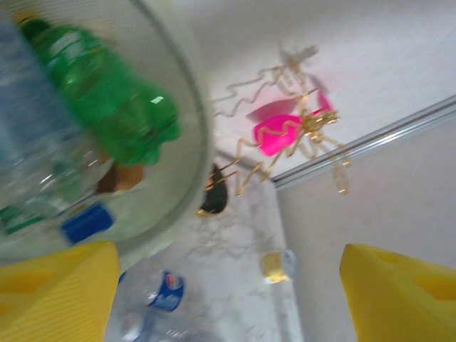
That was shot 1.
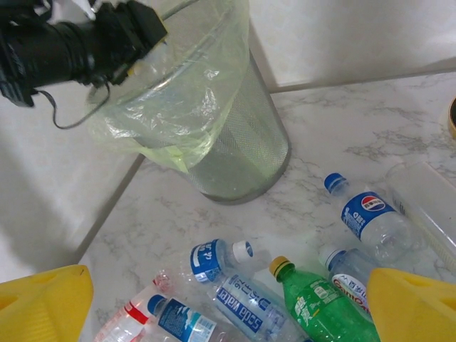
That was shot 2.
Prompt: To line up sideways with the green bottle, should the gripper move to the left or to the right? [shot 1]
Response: Left

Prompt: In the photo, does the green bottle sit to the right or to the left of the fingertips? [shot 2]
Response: Right

